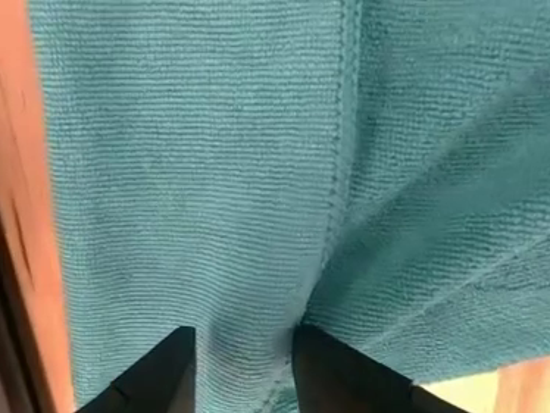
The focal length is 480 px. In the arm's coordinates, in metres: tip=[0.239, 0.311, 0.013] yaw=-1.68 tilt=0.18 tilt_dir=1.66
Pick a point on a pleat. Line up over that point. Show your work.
Pleat: pixel (311, 299)
Going straight down, the gripper lands at: (252, 342)
Error right in the image ≈ 0.013 m
Error up in the image ≈ 0.010 m
Image right, in the arm's axes = (cos(yaw), sin(yaw)) = (cos(-1.68), sin(-1.68)) = (-0.109, -0.994)
Image up, in the arm's axes = (-sin(yaw), cos(yaw)) = (0.994, -0.109)
Move = error right × image right + error up × image up = 0.013 × (-0.109, -0.994) + 0.010 × (0.994, -0.109) = (0.009, -0.014) m
Target = tip + move = (0.239, 0.311) + (0.009, -0.014) = (0.248, 0.297) m
Length of the move = √(0.009² + (-0.014)²) = 0.017 m
Lined up already (within 0.02 m)? 0.017 < 0.02, so yes
